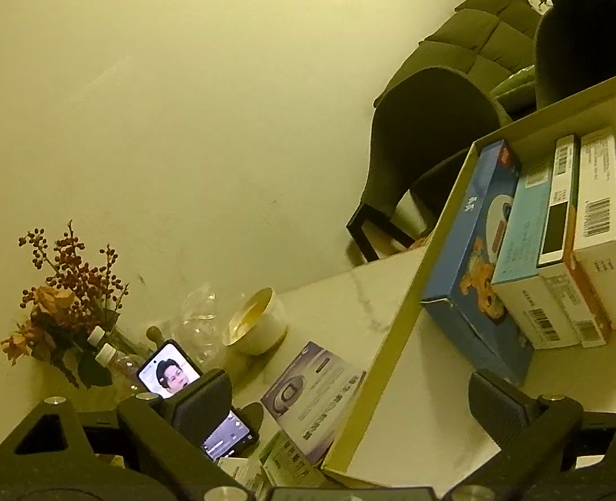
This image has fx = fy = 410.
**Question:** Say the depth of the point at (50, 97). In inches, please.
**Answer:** 30.9 in

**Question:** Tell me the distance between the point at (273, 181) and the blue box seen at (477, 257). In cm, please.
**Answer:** 85.3 cm

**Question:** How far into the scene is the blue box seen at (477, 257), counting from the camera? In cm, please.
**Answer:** 25.2 cm

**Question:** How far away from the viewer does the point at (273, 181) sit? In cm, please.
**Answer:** 106.3 cm

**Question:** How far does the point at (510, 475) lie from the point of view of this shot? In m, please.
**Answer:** 0.057 m

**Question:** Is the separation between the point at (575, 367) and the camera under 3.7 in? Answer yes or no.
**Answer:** No

